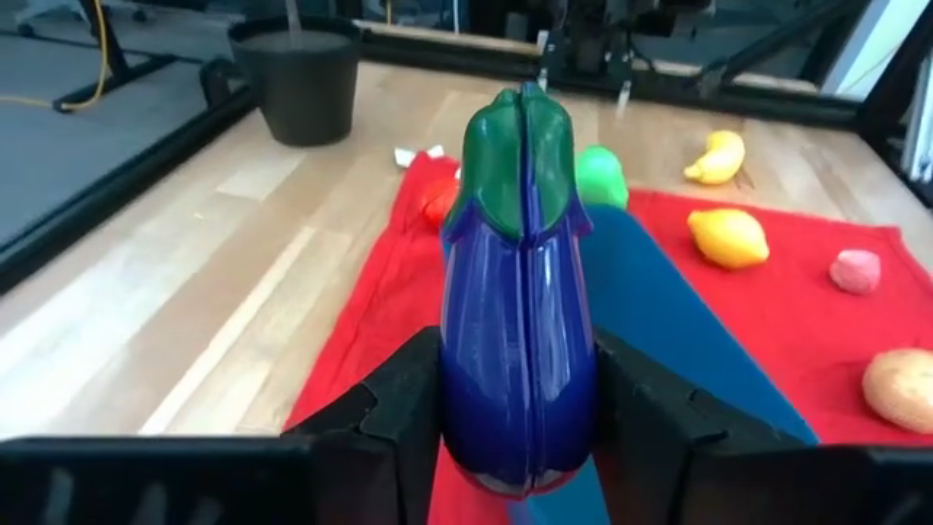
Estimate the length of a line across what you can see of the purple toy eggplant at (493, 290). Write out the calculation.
Physical size ~ 2.6 cm
Edges: (445, 290), (583, 290)
Size in pixels = 583 - 445 = 138 px
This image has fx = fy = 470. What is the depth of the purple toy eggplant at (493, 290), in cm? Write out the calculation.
Distance = focal length * physical size / size in pixels = 470 * 2.6 / 138 = 8.9 cm
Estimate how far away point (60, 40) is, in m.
2.891
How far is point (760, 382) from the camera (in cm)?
21.4
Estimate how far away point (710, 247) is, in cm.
35.8
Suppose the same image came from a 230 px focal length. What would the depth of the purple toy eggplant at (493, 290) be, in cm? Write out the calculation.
Distance = focal length * physical size / size in pixels = 230 * 2.6 / 138 = 4.3 cm
